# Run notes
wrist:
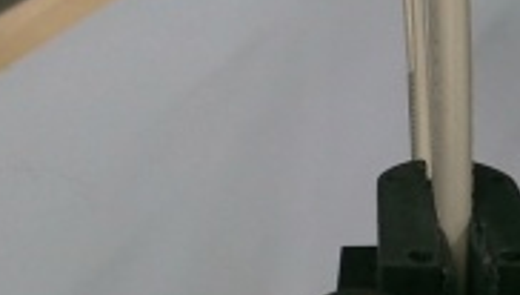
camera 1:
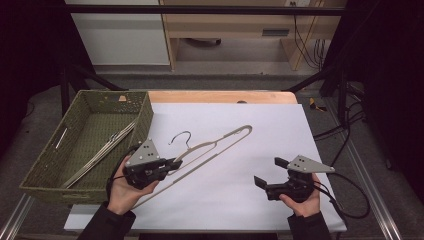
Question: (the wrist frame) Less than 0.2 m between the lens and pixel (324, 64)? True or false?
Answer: False.

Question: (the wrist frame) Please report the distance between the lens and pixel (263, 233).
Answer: 0.328 m.

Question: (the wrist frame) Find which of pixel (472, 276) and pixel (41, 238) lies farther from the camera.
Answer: Pixel (41, 238).

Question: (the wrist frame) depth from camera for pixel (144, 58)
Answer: 0.448 m.

